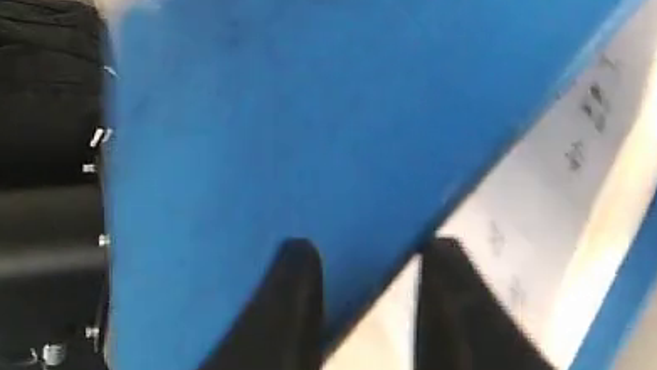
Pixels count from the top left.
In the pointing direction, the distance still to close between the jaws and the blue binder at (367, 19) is 4.0 cm.
